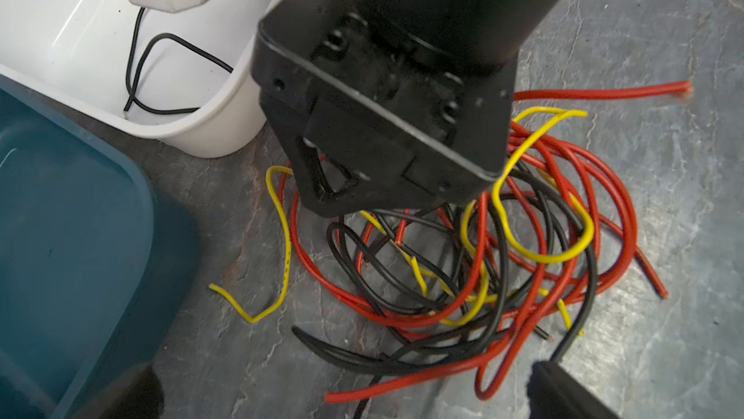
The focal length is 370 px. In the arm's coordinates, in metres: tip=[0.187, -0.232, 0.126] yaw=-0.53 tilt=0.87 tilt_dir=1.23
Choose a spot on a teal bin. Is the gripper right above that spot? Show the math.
Teal bin: at (0, 254)
Spot straight below the gripper: (378, 361)
Gap right in the image ≈ -0.270 m
Gap up in the image ≈ 0.064 m
Image right, in the arm's axes = (cos(yaw), sin(yaw)) = (cos(-0.53), sin(-0.53)) = (0.863, -0.506)
Image up, in the arm's axes = (-sin(yaw), cos(yaw)) = (0.506, 0.863)
Move = gap right × image right + gap up × image up = -0.270 × (0.863, -0.506) + 0.064 × (0.506, 0.863) = (-0.201, 0.192) m
New position = tip + move = (0.187, -0.232) + (-0.201, 0.192) = (-0.014, -0.040) m
Length of the move = √((-0.201)² + 0.192²) = 0.278 m
Lined up (within 0.02 m)? 0.278 ≥ 0.02, so no
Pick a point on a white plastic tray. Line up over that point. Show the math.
White plastic tray: at (44, 20)
Spot straight below the gripper: (378, 361)
Gap right in the image ≈ -0.261 m
Gap up in the image ≈ 0.239 m
Image right, in the arm's axes = (cos(yaw), sin(yaw)) = (cos(-0.53), sin(-0.53)) = (0.863, -0.506)
Image up, in the arm's axes = (-sin(yaw), cos(yaw)) = (0.506, 0.863)
Move = gap right × image right + gap up × image up = -0.261 × (0.863, -0.506) + 0.239 × (0.506, 0.863) = (-0.104, 0.338) m
New position = tip + move = (0.187, -0.232) + (-0.104, 0.338) = (0.083, 0.106) m
Length of the move = √((-0.104)² + 0.338²) = 0.354 m
Lined up to begin with (within 0.02 m)? 0.354 ≥ 0.02, so no
